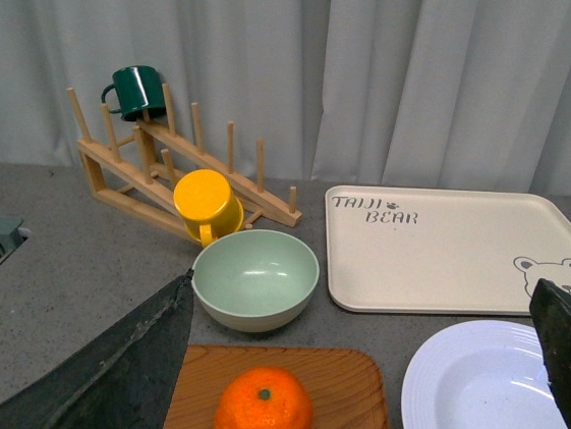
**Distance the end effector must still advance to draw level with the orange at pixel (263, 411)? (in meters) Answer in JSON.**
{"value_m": 0.100}

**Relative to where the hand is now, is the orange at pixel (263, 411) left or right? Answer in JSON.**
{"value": "left"}

